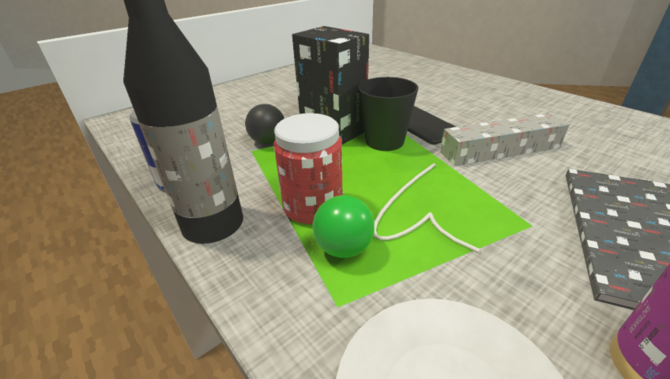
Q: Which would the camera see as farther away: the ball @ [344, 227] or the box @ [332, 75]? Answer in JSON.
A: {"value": "box"}
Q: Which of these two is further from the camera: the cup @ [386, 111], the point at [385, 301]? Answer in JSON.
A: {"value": "cup @ [386, 111]"}
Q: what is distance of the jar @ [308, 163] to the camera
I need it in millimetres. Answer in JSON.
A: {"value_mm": 379}
